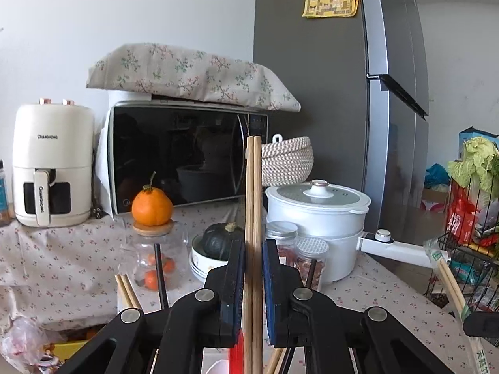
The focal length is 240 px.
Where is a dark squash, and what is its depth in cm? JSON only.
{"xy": [218, 236], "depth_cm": 47.2}
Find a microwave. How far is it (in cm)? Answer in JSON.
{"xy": [192, 146], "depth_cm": 58.8}
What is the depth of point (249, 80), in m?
0.630
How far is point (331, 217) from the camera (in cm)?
43.1
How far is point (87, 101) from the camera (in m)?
0.626
